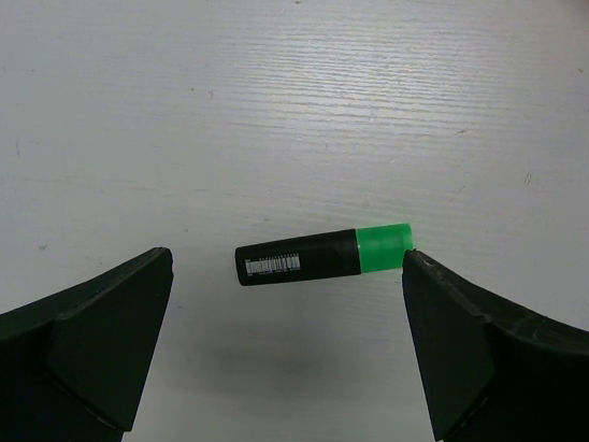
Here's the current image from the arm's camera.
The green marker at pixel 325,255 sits 0.247m from the camera.
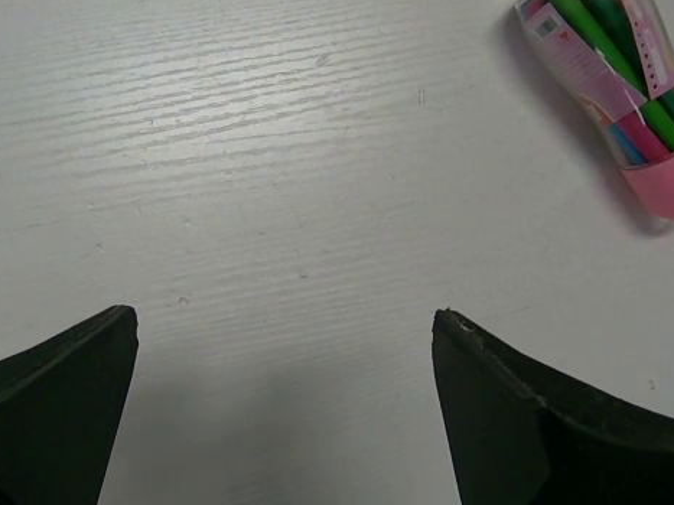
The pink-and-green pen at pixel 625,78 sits 0.245m from the camera.
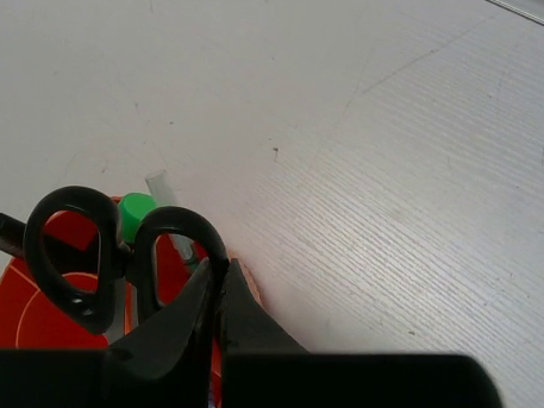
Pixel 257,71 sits 0.359m from the camera.
